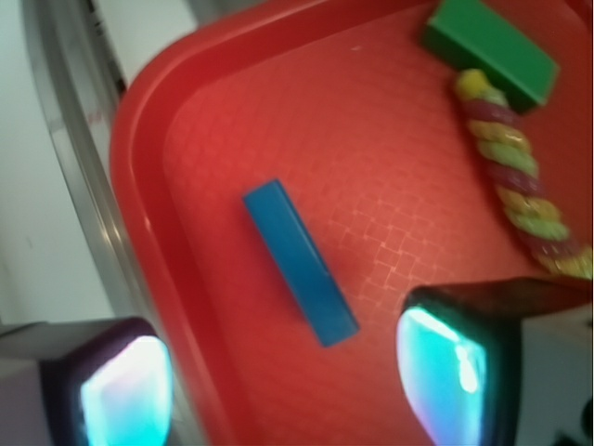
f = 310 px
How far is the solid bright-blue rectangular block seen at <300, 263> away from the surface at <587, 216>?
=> 146 mm
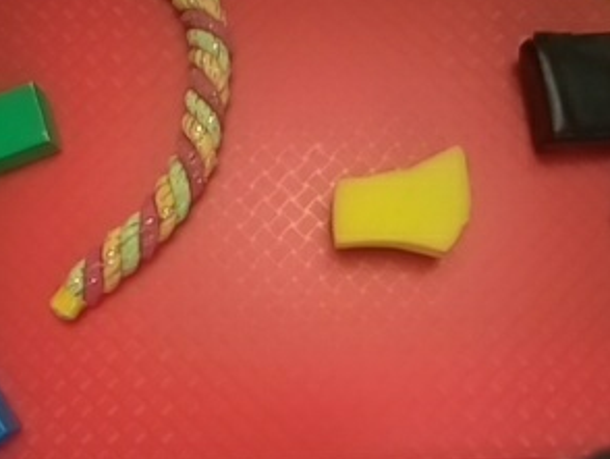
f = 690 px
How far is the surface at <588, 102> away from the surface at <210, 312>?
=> 192 mm
